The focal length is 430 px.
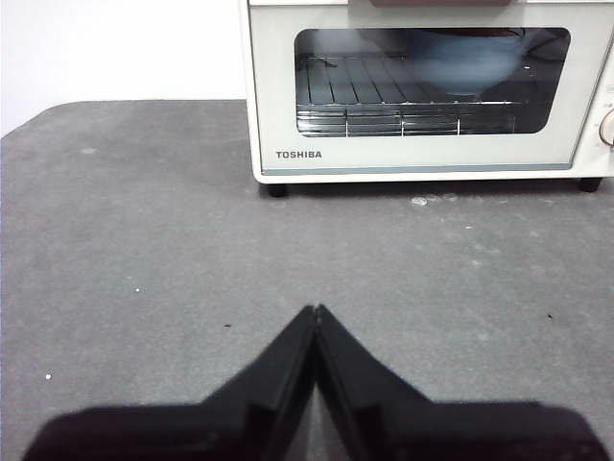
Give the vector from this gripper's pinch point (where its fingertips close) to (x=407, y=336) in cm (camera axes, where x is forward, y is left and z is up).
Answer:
(15.6, -5.8, -3.8)

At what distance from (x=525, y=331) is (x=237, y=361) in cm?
18.4

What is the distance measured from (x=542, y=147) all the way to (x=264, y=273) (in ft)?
0.919

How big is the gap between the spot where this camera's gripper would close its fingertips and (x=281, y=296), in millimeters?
191

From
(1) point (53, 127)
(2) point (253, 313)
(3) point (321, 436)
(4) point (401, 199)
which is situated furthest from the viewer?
(1) point (53, 127)

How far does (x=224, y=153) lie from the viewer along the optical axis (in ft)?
1.731

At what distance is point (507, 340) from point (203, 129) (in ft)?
1.547

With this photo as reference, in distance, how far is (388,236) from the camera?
0.376 m

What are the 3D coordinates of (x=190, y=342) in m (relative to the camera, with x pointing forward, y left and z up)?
(0.276, 0.078, -0.070)

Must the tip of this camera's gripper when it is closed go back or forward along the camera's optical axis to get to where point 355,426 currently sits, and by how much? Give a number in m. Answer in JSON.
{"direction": "back", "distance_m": 0.052}

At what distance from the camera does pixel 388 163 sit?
0.406 meters

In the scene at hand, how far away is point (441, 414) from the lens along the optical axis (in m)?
0.055

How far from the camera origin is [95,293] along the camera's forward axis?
31.5 cm

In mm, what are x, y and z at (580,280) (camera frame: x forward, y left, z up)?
(325, -198, -37)

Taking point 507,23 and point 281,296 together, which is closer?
point 281,296

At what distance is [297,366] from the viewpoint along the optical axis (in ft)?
0.306

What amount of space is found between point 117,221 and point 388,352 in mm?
272

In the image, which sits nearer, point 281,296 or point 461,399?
point 461,399

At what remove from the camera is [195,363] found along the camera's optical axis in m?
0.262

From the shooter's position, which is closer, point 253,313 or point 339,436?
point 339,436

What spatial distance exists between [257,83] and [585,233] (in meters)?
0.308

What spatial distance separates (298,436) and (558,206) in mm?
402

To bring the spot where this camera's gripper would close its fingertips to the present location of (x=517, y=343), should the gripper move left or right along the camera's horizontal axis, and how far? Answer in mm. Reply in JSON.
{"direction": "right", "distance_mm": 127}

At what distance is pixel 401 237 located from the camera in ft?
1.230

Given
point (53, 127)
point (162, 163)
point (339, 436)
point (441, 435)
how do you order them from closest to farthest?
point (441, 435), point (339, 436), point (162, 163), point (53, 127)

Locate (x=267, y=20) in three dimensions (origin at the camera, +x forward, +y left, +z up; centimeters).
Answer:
(33.5, 3.6, 16.1)

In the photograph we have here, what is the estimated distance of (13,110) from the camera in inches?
28.13
